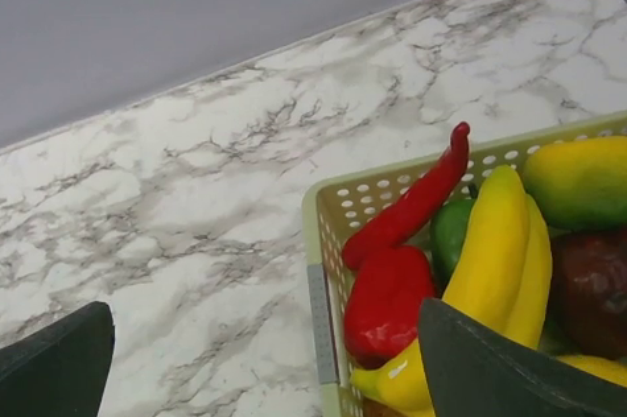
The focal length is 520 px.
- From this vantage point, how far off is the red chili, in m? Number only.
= 0.364
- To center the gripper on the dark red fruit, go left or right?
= right
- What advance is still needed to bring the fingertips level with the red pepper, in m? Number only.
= 0.110
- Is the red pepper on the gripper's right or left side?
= right
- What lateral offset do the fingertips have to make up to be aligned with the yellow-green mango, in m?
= 0.184 right
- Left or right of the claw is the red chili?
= right
